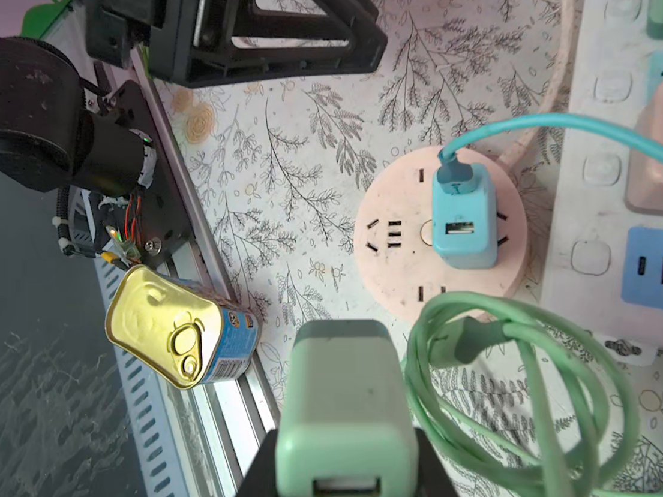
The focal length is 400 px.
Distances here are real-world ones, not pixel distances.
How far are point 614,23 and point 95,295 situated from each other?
17.93 inches

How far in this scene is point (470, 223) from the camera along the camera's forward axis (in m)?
0.181

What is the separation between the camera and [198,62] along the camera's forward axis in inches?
6.07

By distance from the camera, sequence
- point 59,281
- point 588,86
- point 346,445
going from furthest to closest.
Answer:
point 59,281
point 588,86
point 346,445

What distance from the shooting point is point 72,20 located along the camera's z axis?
0.529m

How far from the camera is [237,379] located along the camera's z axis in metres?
0.306

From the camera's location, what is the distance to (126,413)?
35.5cm

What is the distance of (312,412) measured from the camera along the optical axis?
77 mm

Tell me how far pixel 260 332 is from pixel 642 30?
0.954 ft

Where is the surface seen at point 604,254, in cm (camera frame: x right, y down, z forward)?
(13.0, 0.2, 18.7)

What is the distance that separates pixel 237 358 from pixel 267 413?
0.141 feet

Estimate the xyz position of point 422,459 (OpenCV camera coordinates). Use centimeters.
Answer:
(1.9, 4.0, 8.4)

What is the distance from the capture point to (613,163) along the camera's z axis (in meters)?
0.191

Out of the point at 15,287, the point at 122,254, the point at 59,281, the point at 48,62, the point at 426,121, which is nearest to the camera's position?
the point at 426,121

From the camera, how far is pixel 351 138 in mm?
302

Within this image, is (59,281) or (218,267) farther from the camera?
(59,281)

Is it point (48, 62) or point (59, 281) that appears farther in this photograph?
point (59, 281)

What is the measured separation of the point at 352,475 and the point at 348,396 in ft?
0.042

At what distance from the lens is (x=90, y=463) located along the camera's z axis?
364 millimetres

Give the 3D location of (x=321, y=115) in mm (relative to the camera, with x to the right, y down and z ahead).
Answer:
(-8, -100, 318)

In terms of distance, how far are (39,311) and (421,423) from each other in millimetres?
452

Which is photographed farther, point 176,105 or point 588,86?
point 176,105

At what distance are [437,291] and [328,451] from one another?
0.163 m
